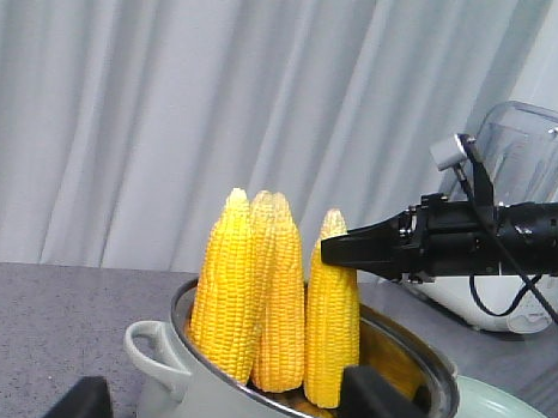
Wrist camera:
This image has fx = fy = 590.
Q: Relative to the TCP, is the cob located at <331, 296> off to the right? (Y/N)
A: Y.
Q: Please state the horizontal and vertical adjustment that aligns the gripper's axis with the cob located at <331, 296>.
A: 10.6 cm to the right; 14.8 cm down.
